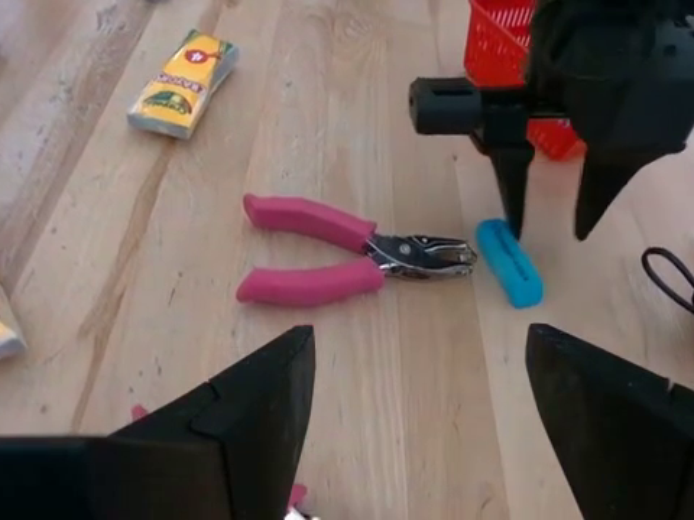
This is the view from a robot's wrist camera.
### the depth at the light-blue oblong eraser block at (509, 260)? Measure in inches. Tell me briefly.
Looks like 10.8 inches.

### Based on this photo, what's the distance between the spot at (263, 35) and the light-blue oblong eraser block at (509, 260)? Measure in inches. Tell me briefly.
~10.4 inches

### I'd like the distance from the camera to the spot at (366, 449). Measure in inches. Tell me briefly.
About 8.2 inches from the camera.

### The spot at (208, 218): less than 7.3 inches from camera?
no

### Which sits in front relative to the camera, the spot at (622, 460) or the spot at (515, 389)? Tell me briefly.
Pretty sure it's the spot at (622, 460).

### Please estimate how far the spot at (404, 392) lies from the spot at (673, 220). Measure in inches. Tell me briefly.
I'd say 10.4 inches.

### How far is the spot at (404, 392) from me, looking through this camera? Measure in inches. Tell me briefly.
About 8.9 inches from the camera.

